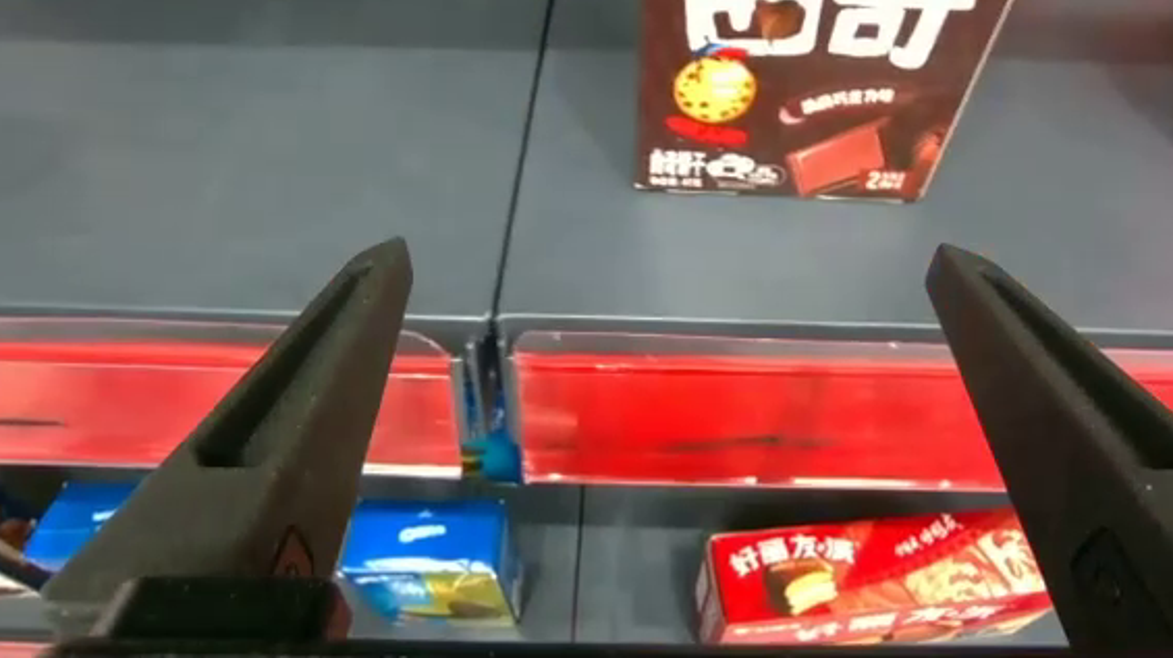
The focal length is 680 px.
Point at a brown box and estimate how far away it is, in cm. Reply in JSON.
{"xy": [825, 11], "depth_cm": 16.8}
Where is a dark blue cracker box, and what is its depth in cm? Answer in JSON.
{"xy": [432, 567], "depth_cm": 41.5}
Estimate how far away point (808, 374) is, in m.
0.17
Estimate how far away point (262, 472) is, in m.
0.07
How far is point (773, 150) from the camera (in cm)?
19.6
